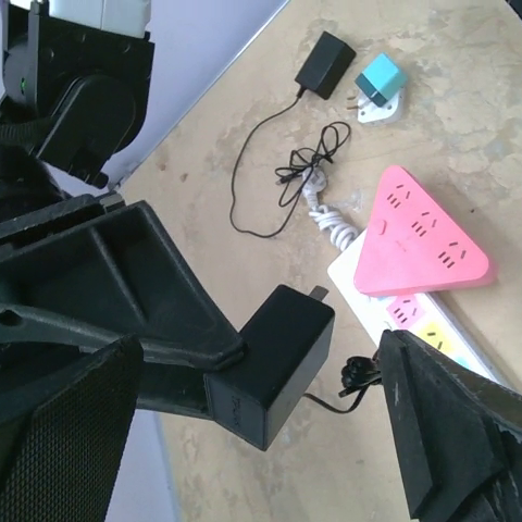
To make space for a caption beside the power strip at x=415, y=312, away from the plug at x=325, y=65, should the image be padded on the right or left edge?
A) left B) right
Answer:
B)
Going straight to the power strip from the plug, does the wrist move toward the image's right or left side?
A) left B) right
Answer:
B)
